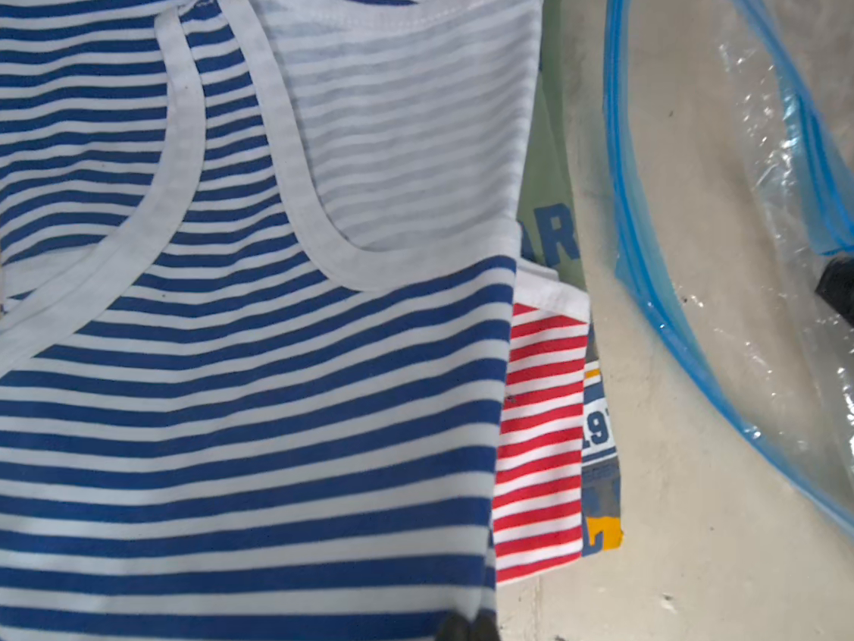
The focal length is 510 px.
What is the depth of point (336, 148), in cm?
20.9
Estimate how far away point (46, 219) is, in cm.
20.9
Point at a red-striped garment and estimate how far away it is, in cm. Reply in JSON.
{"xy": [541, 435], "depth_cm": 21.3}
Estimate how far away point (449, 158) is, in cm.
19.7
